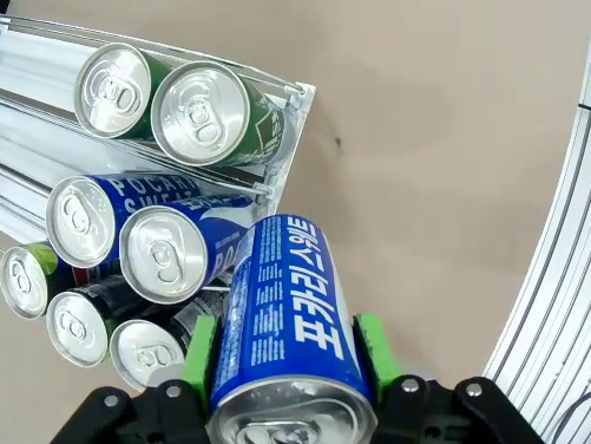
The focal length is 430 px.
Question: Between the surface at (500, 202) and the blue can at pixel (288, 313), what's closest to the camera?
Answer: The blue can at pixel (288, 313).

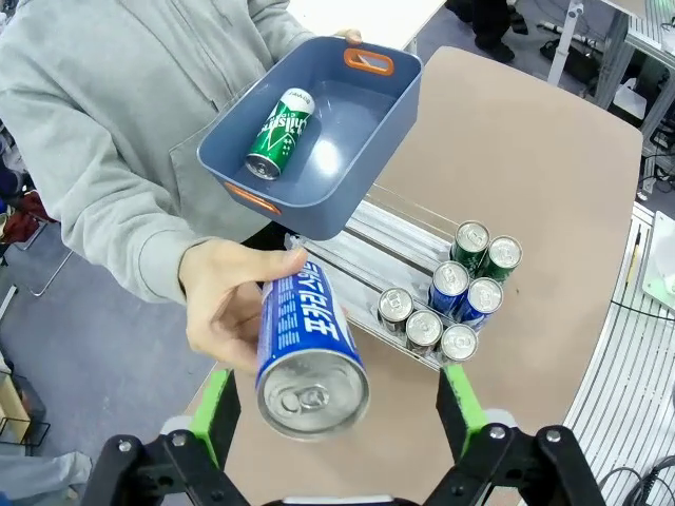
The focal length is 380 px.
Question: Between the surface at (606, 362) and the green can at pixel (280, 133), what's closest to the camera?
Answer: The green can at pixel (280, 133).

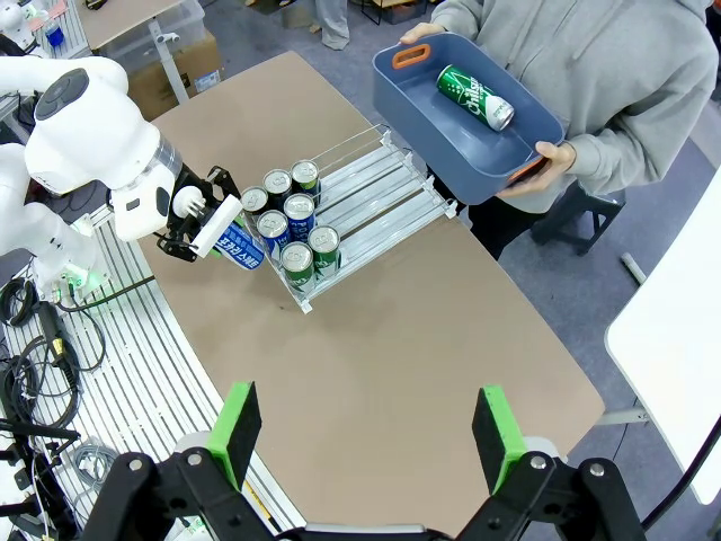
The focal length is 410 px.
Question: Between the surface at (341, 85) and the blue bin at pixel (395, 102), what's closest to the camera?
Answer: The blue bin at pixel (395, 102).

